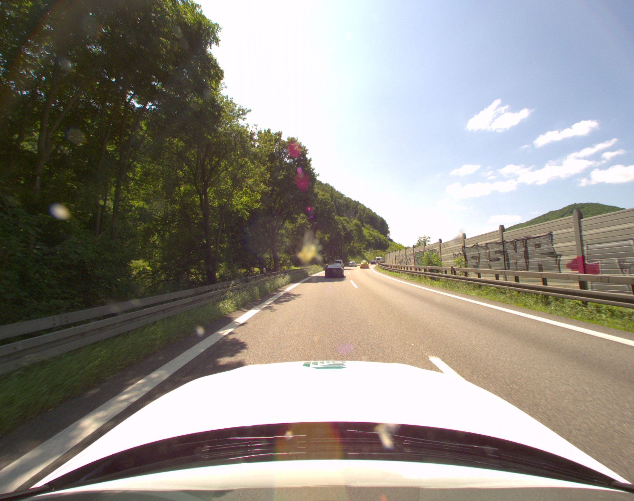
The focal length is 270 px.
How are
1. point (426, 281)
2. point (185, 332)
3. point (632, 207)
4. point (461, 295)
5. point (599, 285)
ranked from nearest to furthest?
1. point (185, 332)
2. point (632, 207)
3. point (599, 285)
4. point (461, 295)
5. point (426, 281)

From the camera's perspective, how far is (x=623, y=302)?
619 cm

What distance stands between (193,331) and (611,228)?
12480 millimetres

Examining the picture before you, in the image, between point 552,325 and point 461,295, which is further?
point 461,295

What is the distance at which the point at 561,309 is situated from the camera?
7.49 metres

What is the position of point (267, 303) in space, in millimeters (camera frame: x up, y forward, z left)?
(-1987, 10000, 1871)

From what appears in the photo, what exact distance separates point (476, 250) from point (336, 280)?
10.4m

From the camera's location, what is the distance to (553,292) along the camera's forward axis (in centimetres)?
819

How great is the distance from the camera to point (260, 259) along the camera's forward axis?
28613 millimetres

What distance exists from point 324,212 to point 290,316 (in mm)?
49260

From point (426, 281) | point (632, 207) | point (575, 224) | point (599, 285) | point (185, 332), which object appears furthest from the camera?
point (426, 281)

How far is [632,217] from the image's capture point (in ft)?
25.3

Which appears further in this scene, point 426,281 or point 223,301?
point 426,281

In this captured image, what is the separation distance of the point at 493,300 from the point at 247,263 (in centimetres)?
2427

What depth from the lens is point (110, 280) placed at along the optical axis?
866 centimetres

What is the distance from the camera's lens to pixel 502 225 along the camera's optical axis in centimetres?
1344

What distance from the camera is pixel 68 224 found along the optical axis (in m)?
7.45

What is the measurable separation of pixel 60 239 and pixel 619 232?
16928 millimetres

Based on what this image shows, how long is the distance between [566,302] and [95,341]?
36.8ft

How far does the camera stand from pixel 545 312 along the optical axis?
25.6 ft

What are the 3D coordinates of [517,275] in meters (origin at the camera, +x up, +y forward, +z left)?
(-0.99, 10.25, -7.84)

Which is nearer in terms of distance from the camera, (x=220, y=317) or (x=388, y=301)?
(x=220, y=317)

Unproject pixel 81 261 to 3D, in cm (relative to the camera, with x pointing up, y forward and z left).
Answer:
(-34, 831, 726)
